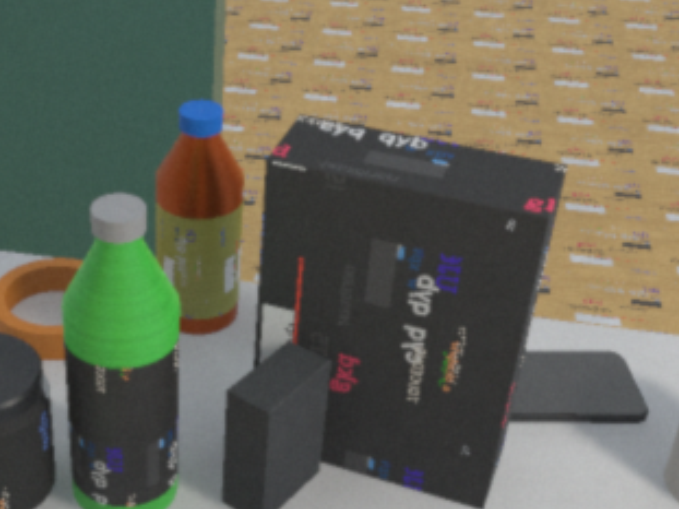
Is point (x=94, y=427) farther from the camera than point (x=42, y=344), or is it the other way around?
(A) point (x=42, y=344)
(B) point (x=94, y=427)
(A) point (x=42, y=344)
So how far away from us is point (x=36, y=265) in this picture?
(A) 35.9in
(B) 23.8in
(A) 35.9in
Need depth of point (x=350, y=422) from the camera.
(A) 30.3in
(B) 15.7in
(A) 30.3in
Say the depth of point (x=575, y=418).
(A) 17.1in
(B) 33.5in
(B) 33.5in
